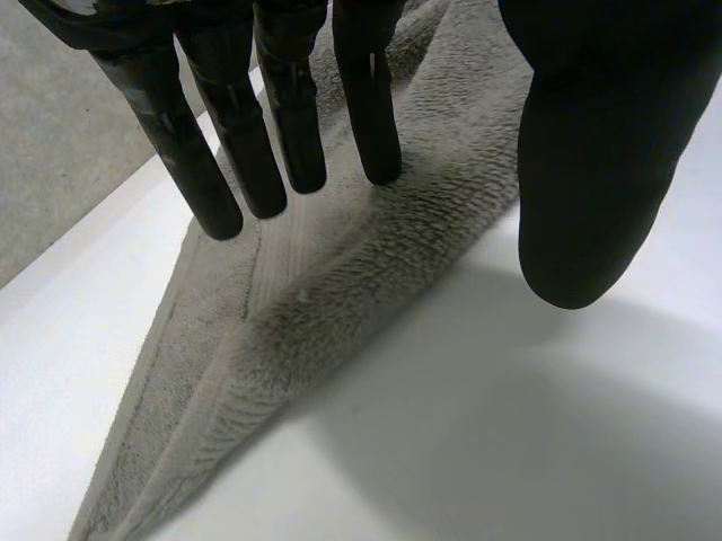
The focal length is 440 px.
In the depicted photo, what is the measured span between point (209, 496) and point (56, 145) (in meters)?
0.557

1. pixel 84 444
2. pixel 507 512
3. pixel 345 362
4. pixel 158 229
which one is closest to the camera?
pixel 507 512

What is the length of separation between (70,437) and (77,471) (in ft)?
0.090

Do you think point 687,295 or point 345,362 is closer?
point 687,295

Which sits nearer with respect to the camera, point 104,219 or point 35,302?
point 35,302

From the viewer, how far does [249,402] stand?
0.149m

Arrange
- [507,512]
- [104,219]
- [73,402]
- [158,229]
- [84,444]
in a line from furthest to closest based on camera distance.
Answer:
[104,219] > [158,229] > [73,402] > [84,444] > [507,512]

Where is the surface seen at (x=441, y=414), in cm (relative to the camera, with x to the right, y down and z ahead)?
(2.2, 3.9, 12.2)

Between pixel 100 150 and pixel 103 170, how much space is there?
0.025 meters

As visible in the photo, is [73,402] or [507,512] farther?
[73,402]

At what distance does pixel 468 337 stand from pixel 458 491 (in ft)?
0.146

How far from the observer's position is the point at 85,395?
9.06 inches

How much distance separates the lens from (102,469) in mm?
177

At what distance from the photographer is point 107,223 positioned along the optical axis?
463 millimetres

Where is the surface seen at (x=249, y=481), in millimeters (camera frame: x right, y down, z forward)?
(-35, 64, 136)

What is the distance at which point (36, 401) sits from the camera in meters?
0.255

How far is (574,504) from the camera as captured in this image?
97 millimetres

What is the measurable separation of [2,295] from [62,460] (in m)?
0.416

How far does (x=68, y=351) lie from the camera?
0.923ft

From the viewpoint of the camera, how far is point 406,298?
153mm

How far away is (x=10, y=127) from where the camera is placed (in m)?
0.504

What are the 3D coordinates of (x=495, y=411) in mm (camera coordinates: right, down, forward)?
(35, 36, 117)

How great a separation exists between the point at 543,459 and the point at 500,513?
0.054 ft
